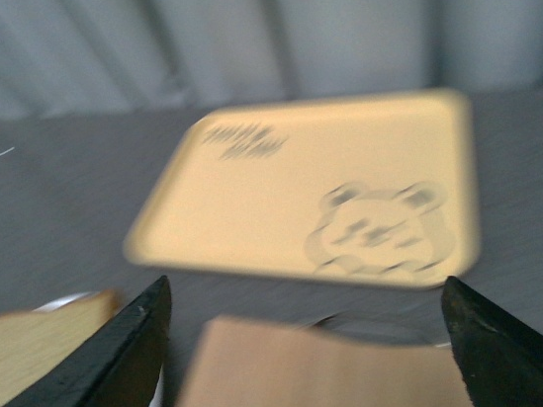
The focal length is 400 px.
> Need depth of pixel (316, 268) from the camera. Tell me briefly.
From the viewpoint of this photo, pixel (316, 268) is 30.4 centimetres away.
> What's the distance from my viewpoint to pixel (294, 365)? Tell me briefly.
The z-distance from the camera to pixel (294, 365) is 25.2 centimetres.
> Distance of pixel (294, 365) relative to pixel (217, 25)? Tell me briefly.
A string stretched from pixel (217, 25) to pixel (294, 365) would measure 40.7 centimetres.
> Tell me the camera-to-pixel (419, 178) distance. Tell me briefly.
The range from the camera to pixel (419, 178) is 31.7 centimetres.
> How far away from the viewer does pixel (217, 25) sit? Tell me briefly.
Pixel (217, 25) lies at roughly 48.3 centimetres from the camera.
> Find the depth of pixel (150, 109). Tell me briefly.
From the viewpoint of this photo, pixel (150, 109) is 54.3 centimetres away.
